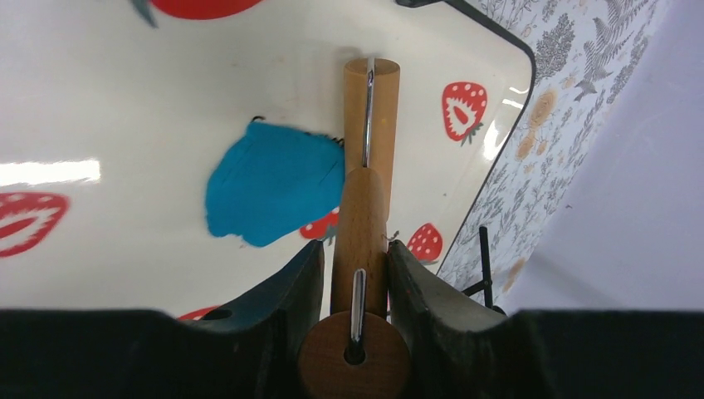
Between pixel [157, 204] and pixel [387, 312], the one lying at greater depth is pixel [157, 204].
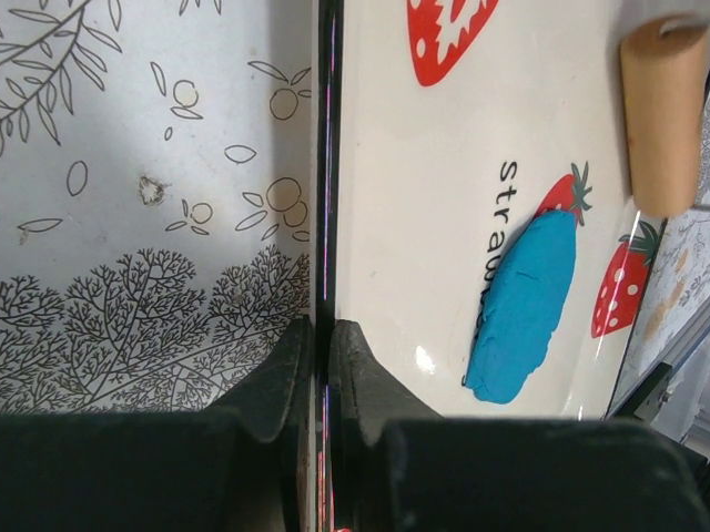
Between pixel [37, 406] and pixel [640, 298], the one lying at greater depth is pixel [640, 298].
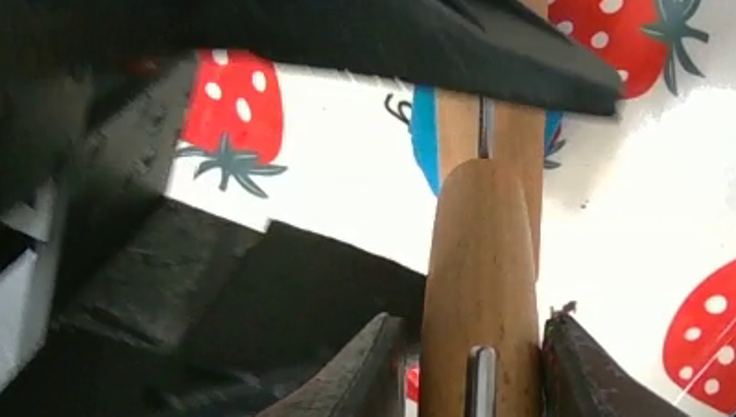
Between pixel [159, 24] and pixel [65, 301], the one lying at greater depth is pixel [65, 301].
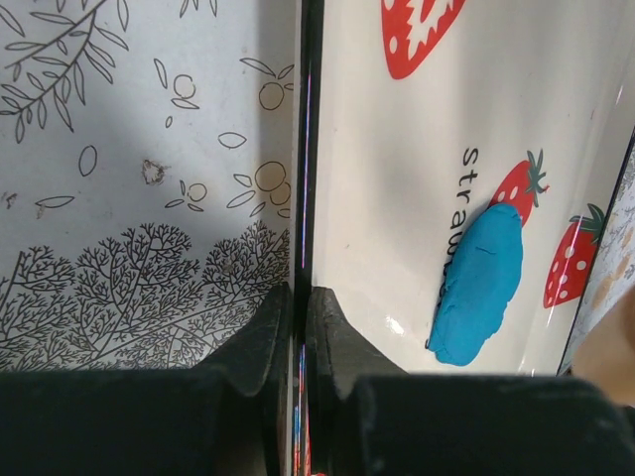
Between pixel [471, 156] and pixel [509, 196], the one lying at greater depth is pixel [509, 196].
